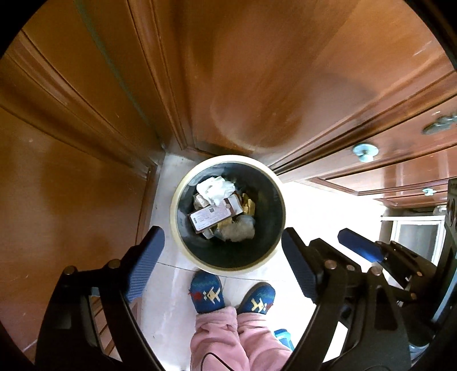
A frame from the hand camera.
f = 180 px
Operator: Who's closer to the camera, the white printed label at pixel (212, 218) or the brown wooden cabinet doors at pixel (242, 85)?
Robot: The brown wooden cabinet doors
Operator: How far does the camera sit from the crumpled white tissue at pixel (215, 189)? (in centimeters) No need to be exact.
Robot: 44 centimeters
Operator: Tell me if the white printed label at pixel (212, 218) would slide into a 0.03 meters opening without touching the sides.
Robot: No
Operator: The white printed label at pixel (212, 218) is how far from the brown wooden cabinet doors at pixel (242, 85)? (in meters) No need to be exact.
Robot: 0.36 meters
